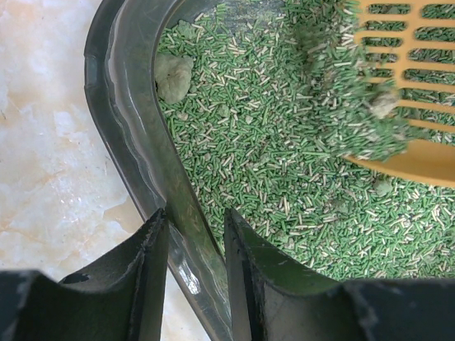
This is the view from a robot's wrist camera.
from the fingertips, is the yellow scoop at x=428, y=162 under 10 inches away yes
